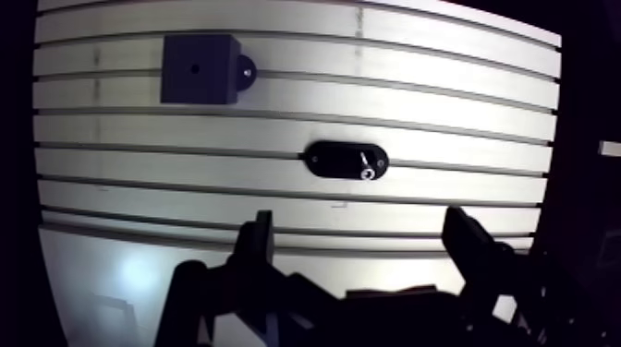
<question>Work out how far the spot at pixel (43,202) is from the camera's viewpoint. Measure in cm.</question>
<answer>45.2 centimeters or so.</answer>
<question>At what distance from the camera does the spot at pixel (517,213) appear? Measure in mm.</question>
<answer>It's about 469 millimeters away.</answer>
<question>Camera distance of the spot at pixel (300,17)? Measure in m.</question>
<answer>Maybe 0.403 meters.</answer>
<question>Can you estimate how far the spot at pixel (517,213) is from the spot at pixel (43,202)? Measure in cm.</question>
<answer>I get 73.8 centimeters.</answer>
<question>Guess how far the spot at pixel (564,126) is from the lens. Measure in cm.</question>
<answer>Depth: 44.6 centimeters.</answer>
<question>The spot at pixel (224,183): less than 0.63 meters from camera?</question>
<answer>Yes</answer>
